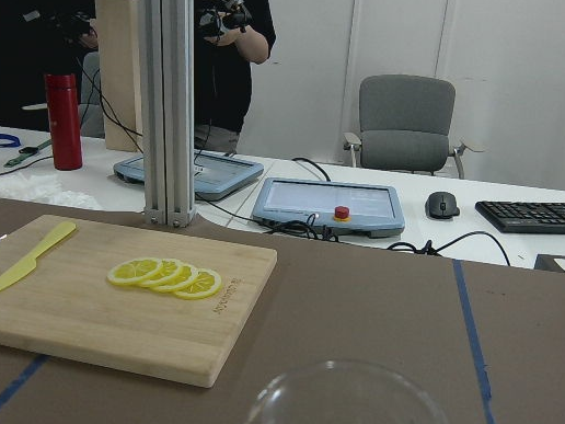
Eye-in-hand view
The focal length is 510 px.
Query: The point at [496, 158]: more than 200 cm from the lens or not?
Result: Yes.
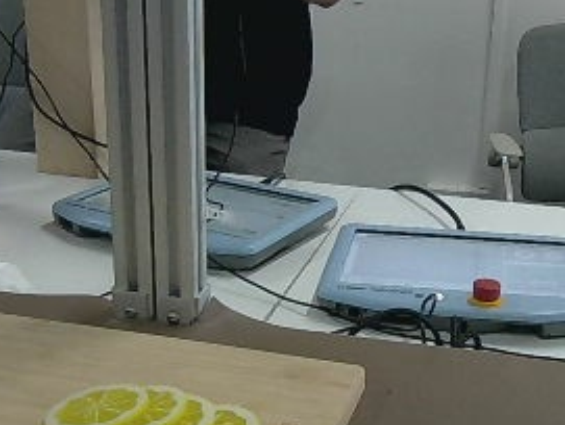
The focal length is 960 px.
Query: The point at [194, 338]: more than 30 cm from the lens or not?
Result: Yes.
